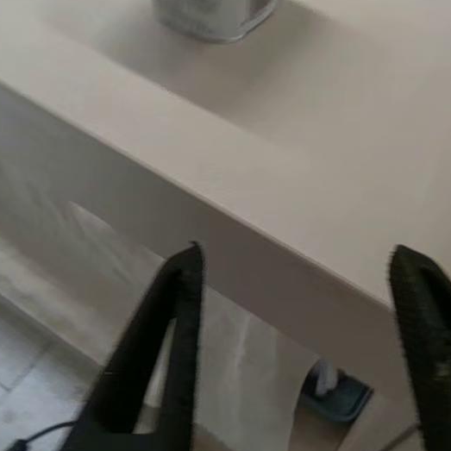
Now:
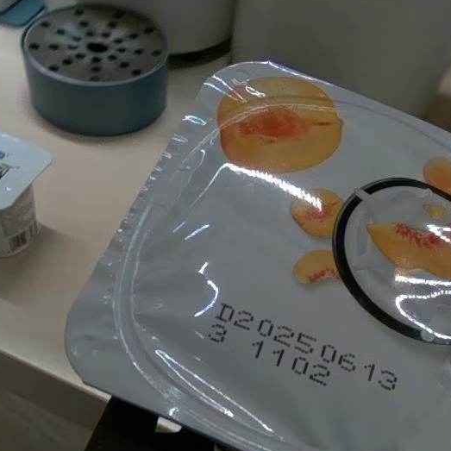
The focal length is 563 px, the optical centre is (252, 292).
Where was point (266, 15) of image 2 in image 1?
out of view
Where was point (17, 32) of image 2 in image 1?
out of view
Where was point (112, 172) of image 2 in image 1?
out of view
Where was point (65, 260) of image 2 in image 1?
out of view
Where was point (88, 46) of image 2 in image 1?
out of view
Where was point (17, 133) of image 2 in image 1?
out of view
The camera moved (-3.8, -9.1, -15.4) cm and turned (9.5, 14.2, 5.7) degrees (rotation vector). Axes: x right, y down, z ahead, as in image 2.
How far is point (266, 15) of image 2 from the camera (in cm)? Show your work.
In image 1: out of view, so can't triangulate
Estimated depth ≈ 46.6 cm
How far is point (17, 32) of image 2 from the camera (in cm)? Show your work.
In image 1: out of view, so can't triangulate
Estimated depth ≈ 54.0 cm
